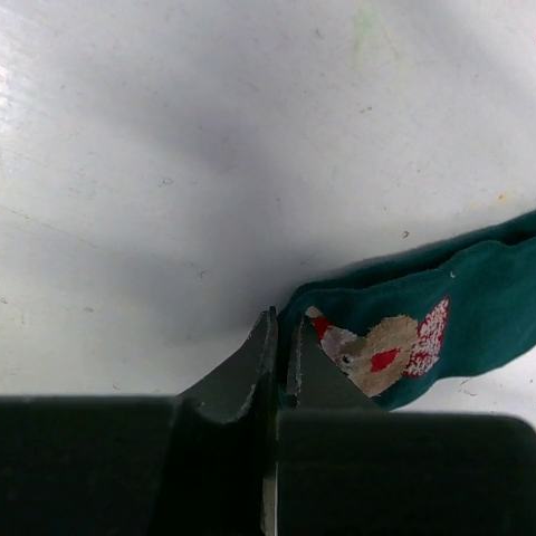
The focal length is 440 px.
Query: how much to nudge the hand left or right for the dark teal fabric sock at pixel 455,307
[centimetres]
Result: 6.8 cm right
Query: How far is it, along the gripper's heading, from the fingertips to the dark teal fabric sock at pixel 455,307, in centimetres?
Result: 2.5 cm
